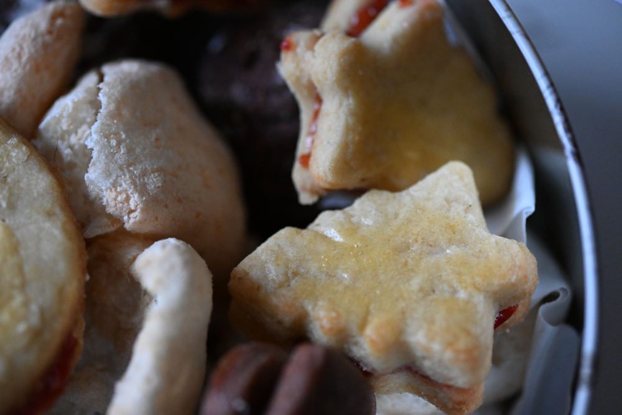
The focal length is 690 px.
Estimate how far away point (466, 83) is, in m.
0.120
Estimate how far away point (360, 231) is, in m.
0.100
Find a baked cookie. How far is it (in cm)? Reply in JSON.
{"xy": [147, 161], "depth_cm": 10.1}
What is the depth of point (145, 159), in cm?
10.1
